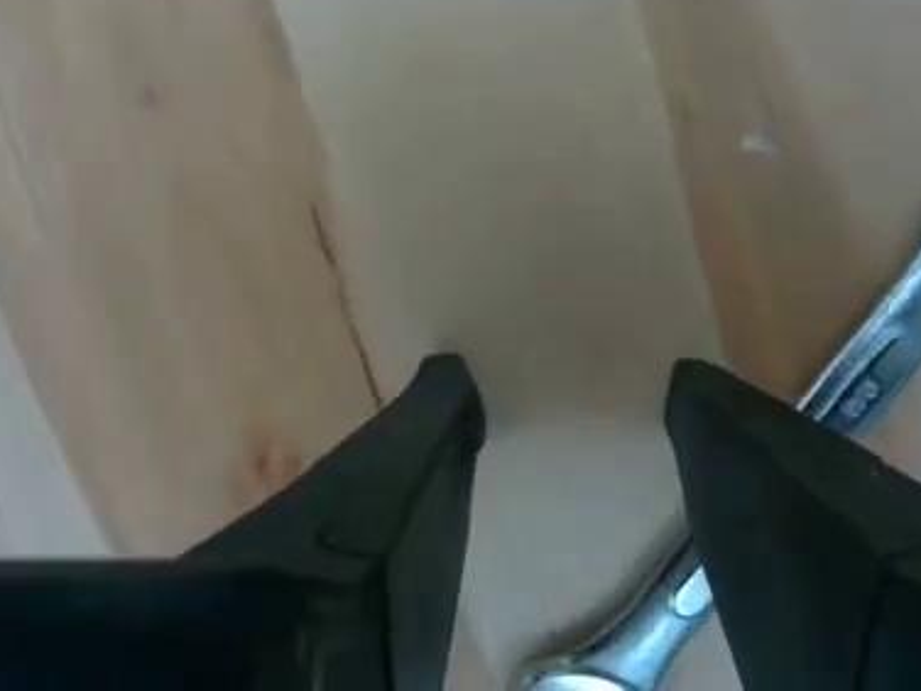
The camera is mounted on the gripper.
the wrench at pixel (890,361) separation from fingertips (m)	0.04
